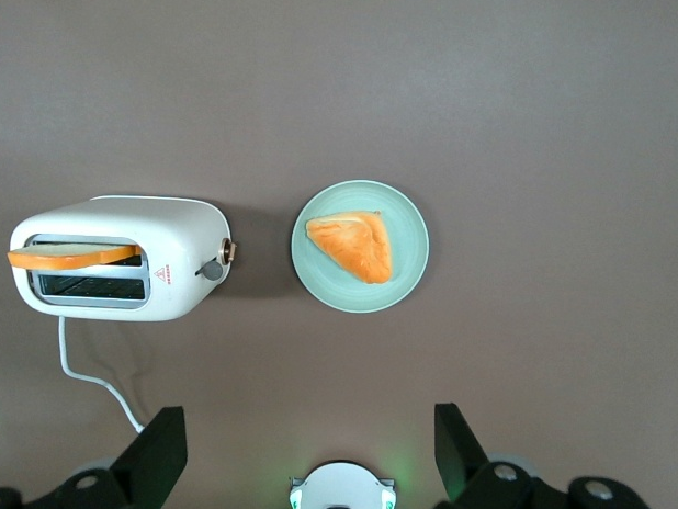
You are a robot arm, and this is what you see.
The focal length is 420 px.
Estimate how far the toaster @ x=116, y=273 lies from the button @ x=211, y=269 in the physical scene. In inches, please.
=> I'd say 4.3 in.
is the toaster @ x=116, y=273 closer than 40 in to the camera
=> yep
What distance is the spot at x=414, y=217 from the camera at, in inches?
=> Looks like 24.0 in.
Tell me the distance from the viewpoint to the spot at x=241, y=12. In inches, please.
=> Somewhere near 22.1 in.
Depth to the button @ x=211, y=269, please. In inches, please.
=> Close to 20.2 in.
